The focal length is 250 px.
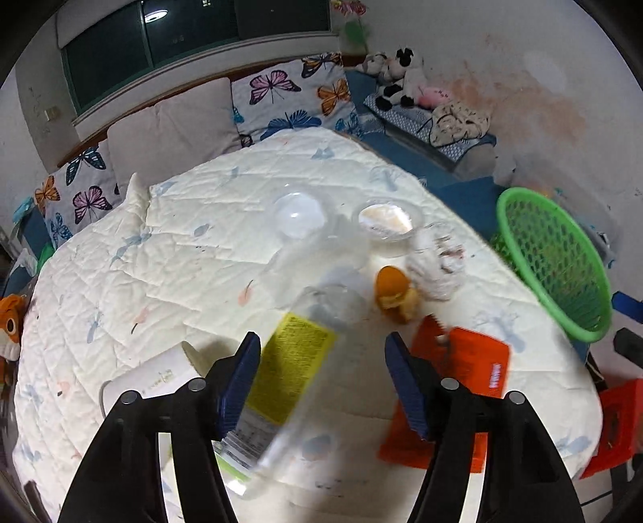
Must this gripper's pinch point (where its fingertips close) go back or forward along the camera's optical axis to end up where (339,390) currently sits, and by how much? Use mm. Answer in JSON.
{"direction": "forward", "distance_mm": 34}

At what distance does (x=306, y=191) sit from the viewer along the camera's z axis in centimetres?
30.9

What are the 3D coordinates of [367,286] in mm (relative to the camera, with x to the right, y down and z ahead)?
(41, 11, 216)

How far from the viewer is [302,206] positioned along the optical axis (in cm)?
29.1

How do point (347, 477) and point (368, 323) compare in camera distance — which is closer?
point (347, 477)

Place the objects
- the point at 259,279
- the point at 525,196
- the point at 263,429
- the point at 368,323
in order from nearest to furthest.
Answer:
1. the point at 263,429
2. the point at 368,323
3. the point at 259,279
4. the point at 525,196

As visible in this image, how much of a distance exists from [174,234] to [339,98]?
3.360 ft

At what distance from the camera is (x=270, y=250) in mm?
250

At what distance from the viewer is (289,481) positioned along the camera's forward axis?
4.89 inches

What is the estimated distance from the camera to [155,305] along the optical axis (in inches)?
8.57

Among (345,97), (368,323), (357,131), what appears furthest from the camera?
(357,131)

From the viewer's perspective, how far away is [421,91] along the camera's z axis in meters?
0.846

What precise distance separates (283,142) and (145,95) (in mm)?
1578

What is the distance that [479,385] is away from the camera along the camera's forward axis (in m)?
0.137

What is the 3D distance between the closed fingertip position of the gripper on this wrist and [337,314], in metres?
0.073

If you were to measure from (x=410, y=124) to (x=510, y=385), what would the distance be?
1.128 m

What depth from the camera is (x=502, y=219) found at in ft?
0.797

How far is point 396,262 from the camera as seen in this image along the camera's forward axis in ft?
0.754

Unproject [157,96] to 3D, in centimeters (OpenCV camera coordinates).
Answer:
(-109.2, -118.9, 106.1)

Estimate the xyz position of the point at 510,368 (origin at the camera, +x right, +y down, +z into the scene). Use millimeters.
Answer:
(162, 80, 153)

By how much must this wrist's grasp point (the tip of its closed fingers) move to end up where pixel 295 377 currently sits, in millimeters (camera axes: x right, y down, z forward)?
(-13, 20, -8)

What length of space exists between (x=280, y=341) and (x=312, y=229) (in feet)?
0.507

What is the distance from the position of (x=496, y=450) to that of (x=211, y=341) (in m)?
0.208

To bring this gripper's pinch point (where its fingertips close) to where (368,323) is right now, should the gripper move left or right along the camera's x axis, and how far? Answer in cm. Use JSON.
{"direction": "right", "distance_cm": 3.9}

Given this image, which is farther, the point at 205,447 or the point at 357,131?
the point at 357,131

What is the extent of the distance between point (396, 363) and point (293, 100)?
1079 millimetres

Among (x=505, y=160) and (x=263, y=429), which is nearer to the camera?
(x=263, y=429)
